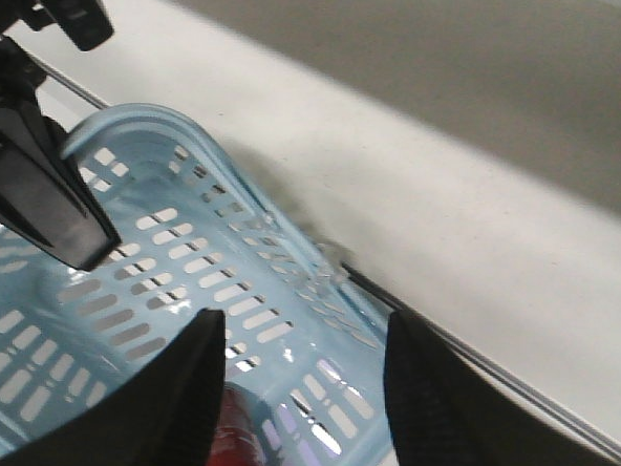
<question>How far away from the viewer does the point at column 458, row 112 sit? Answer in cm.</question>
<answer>Depth: 43.6 centimetres.</answer>
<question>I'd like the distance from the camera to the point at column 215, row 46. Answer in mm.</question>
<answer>Around 518 millimetres.</answer>
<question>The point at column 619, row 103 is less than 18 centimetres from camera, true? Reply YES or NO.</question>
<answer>NO</answer>
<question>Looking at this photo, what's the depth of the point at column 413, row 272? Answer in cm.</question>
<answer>It's roughly 36.7 centimetres from the lens.</answer>
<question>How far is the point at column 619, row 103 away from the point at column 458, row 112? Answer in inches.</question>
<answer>Straight line: 4.9 inches.</answer>
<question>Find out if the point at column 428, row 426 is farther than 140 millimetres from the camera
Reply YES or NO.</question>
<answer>NO</answer>
